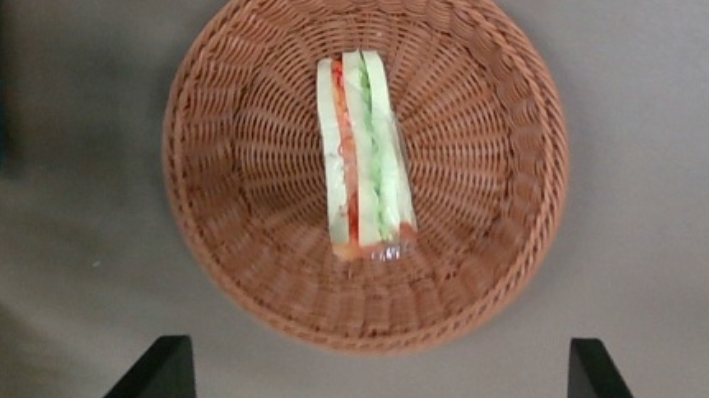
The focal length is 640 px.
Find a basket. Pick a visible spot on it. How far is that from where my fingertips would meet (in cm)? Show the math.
Where the fingertips would meet: at (386, 346), depth ≈ 16.3 cm
Basket: at (249, 232), depth ≈ 50.7 cm
Ahead = object depth - fingertip depth = 50.7 - 16.3 = 34.4 cm
Right of the fingertips ≈ -13.4 cm
Down from the fingertips ≈ 2.0 cm
Total distance = √(ahead² + right² + down²) = √(34.4² + (-13.4)² + 2.0²) = 37.0 cm
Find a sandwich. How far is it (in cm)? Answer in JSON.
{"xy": [362, 157], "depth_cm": 42.3}
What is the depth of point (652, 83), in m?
0.485
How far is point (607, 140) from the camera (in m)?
0.495
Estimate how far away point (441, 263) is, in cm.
50.4
